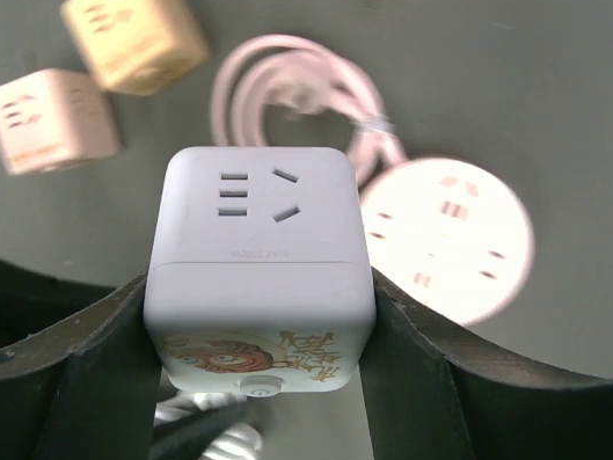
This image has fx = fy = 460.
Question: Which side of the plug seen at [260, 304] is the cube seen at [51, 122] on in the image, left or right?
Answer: Left

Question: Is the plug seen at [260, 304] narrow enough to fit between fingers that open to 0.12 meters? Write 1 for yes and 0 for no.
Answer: 1

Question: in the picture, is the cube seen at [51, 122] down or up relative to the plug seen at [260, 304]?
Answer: Up

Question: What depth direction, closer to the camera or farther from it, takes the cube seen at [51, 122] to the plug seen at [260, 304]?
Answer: Closer

